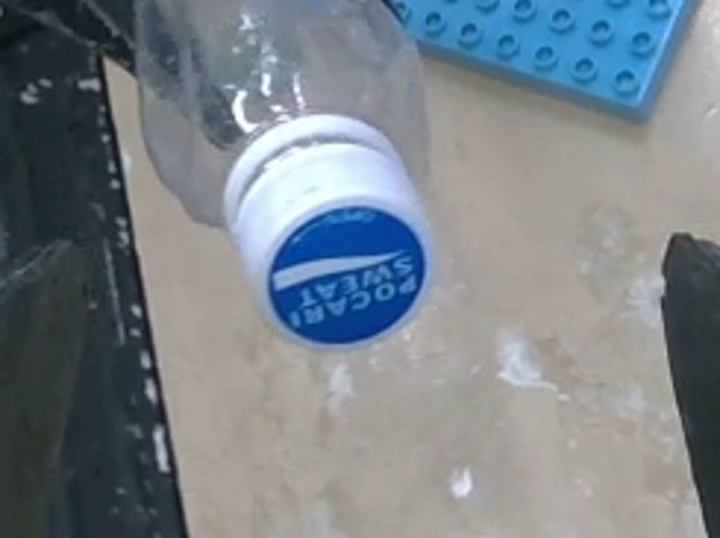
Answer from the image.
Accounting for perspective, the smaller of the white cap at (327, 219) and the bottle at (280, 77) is the white cap.
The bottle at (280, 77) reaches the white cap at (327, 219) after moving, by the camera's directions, 10mm right, 22mm down and 32mm back.
